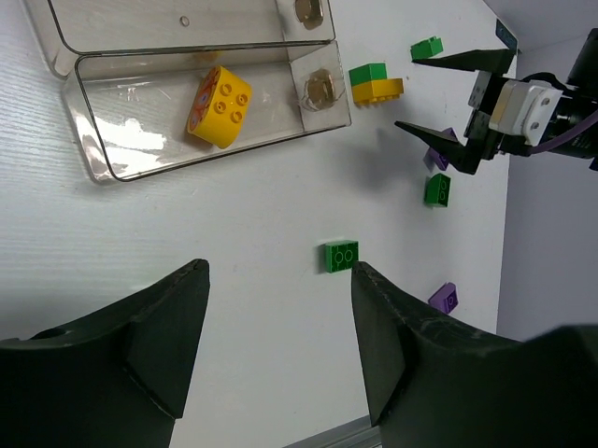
In this picture, how far from the camera is the spot at pixel (219, 115)? 11.6 inches.
How much distance separates the camera from the spot at pixel (340, 342)? 18.2 inches.
So how far away from us is the spot at pixel (156, 415) in this picture? 3.7 inches.
For this photo, is the spot at pixel (432, 23) or the spot at pixel (383, 21) closer to the camera? The spot at pixel (383, 21).
The spot at pixel (254, 296) — depth? 14.8 inches.
what is distance of the spot at pixel (367, 218) to the camera 19.0 inches.
